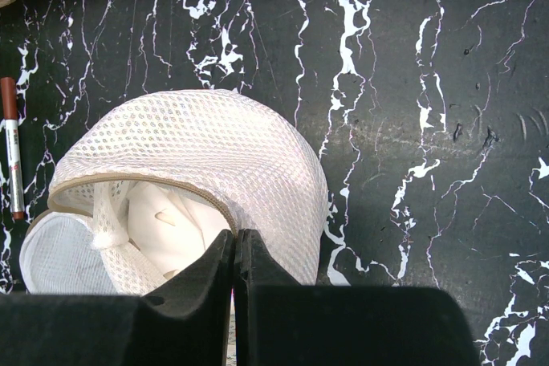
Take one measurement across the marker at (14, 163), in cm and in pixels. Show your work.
Real span ≈ 14.1 cm
Opposite edges: (7, 77), (19, 218)
Apparent span = sqrt((19 - 7)^2 + (218 - 77)^2) = 142 px
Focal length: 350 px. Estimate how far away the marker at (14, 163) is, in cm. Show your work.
Distance from the camera = focal length * real span / apparent span = 350 * 14.1 / 142 = 34.8 cm
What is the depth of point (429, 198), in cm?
25.6
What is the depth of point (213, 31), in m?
0.293
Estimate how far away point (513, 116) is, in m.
0.239
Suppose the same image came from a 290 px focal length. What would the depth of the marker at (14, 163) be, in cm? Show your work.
Distance from the camera = focal length * real span / apparent span = 290 * 14.1 / 142 = 28.8 cm
